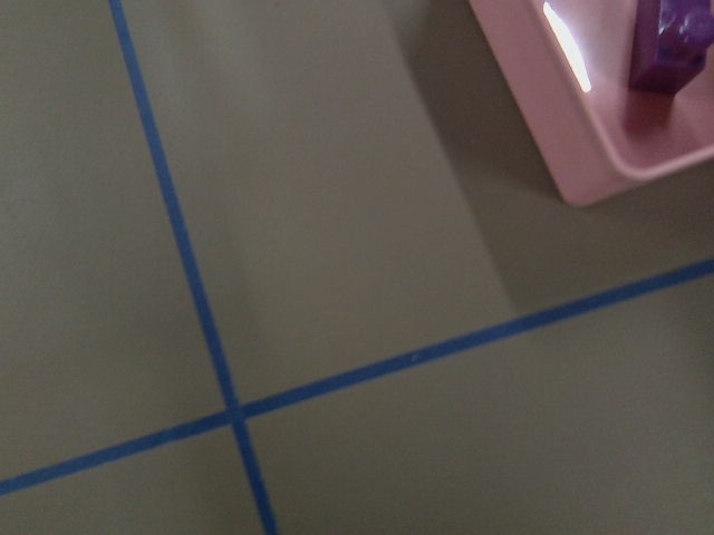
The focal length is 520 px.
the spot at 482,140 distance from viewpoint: 0.364 metres
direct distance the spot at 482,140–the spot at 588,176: 0.078 metres
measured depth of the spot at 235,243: 0.370 metres
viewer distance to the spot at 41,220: 0.384 metres
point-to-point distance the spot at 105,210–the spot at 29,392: 0.140 metres
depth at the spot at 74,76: 0.399 metres
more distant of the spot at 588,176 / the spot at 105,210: The spot at 105,210
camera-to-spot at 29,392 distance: 0.366 metres
